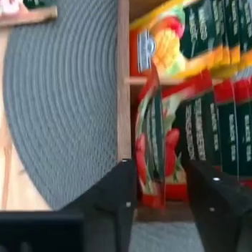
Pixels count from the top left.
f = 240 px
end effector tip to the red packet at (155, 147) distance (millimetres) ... 8
